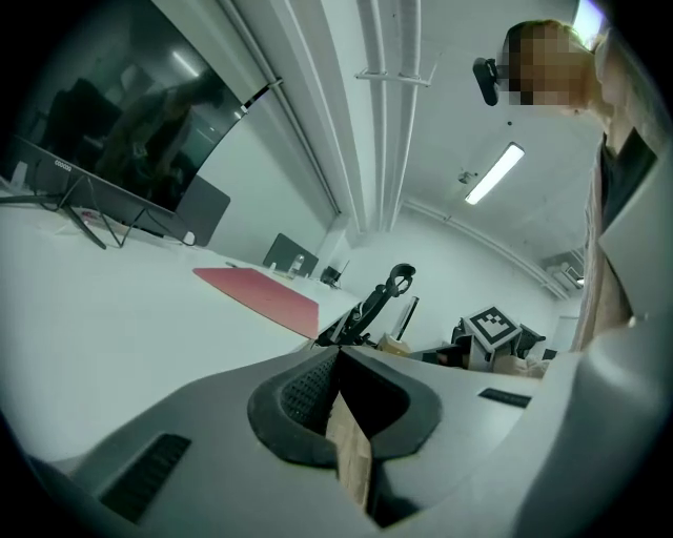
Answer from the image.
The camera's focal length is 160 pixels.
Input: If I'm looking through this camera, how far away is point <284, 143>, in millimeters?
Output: 946mm.
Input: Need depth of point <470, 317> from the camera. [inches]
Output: Its depth is about 7.3in.
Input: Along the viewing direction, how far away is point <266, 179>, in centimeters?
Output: 98.5cm or so.
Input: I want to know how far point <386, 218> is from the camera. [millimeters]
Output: I'd say 2277mm.
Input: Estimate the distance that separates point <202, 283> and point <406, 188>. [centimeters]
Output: About 342.4cm apart.
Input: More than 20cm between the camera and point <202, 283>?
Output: Yep
